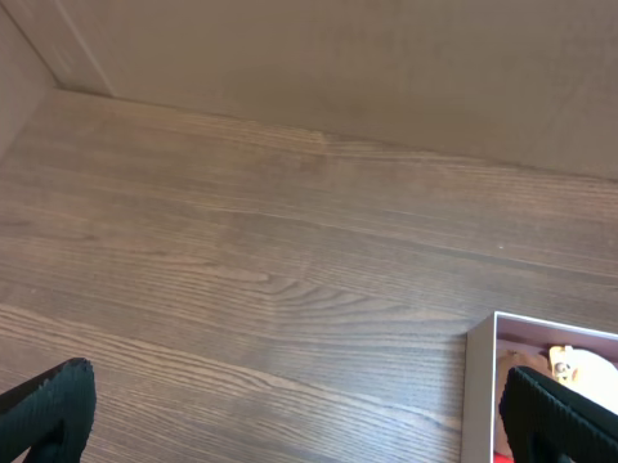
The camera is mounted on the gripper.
Prompt: Report the depth value at the surface at x=514, y=203. I need it in mm. No need to be exact.
Response: 608 mm.

Prompt: Report the point-to-point distance between the surface at x=376, y=76 and the surface at x=250, y=409. I need it in mm. No need to be exact.
Response: 444 mm.

Prompt: Where along the depth axis is the surface at x=216, y=265, counting from the camera, in mm? No need to be exact.
Response: 568 mm.

Prompt: Can you tell me which is farther away, the surface at x=547, y=229 or the surface at x=289, y=382?
Response: The surface at x=547, y=229.

Prompt: What's the depth of the surface at x=250, y=409 in this frame, in mm? No need to be exact.
Response: 484 mm.

Prompt: The surface at x=135, y=349 is how far from the camera, in mm? No need to be exact.
Response: 516 mm.

